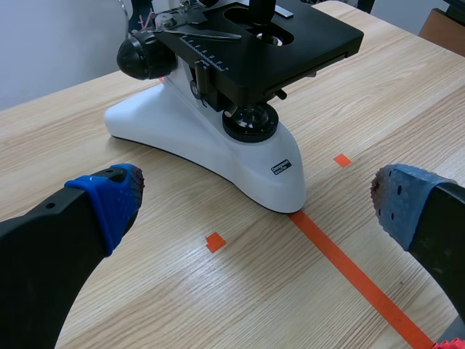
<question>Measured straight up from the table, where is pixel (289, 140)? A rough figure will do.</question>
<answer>Around 6 centimetres</answer>
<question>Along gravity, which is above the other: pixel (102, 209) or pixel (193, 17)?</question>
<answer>Pixel (102, 209)</answer>
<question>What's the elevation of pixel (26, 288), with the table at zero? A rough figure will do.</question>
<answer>Around 23 centimetres</answer>
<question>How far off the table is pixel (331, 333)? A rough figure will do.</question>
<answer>Around 0 centimetres</answer>
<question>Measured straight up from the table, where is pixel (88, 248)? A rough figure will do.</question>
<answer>Around 22 centimetres</answer>
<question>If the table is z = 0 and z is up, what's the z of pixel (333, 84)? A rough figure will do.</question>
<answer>Around 0 centimetres</answer>
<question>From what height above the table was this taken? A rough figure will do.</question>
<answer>Around 30 centimetres</answer>
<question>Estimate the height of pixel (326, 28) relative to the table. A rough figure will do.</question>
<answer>Around 18 centimetres</answer>
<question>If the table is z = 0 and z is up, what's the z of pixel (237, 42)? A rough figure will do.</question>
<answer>Around 18 centimetres</answer>
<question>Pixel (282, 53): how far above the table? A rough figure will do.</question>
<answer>Around 18 centimetres</answer>
